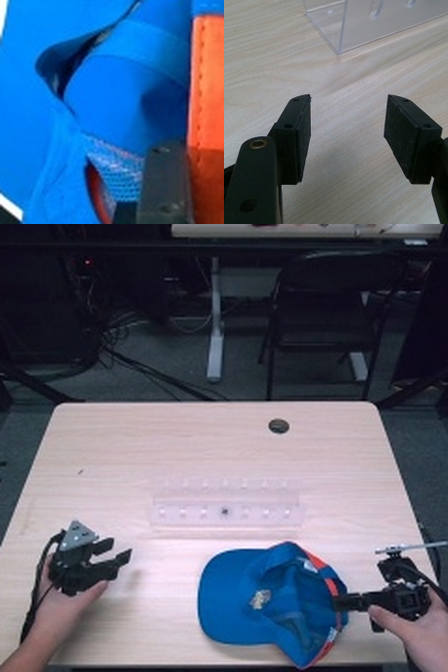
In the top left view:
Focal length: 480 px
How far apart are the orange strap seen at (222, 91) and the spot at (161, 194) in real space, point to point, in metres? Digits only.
0.029
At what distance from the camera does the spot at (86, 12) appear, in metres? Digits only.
0.254
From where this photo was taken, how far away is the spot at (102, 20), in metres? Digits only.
0.242
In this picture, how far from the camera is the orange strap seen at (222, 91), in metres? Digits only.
0.098
